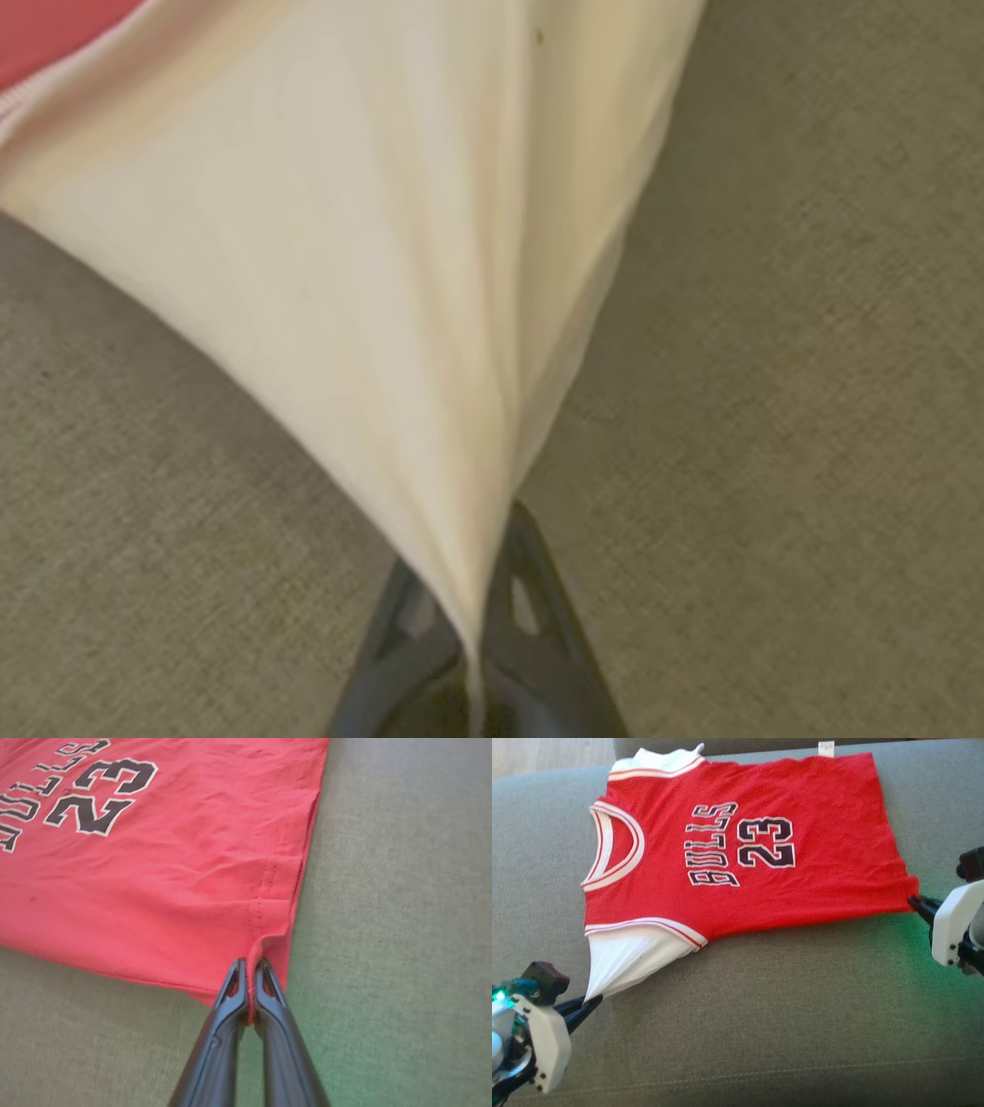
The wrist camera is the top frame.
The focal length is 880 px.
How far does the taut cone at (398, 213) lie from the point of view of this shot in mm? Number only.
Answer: 118
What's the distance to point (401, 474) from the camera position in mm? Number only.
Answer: 104
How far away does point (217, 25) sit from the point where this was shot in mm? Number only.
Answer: 136
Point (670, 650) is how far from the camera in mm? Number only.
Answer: 146
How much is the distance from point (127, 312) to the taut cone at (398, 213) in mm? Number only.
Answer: 67
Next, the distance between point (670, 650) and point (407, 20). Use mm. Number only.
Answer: 109
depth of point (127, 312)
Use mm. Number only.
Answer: 156
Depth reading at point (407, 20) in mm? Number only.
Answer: 127
